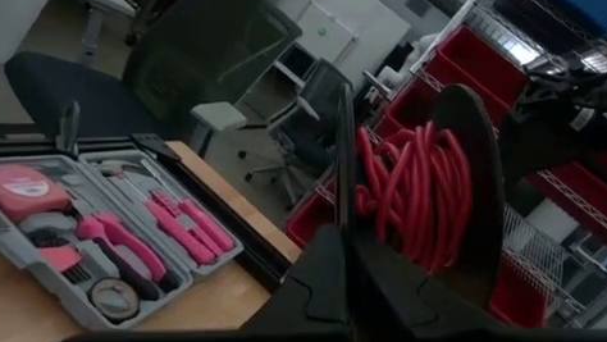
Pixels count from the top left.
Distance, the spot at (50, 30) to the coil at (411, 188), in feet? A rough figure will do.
Just about 10 feet.
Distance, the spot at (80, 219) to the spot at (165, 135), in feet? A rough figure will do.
Just about 3 feet.
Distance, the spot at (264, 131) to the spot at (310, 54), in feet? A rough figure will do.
Just about 4 feet.
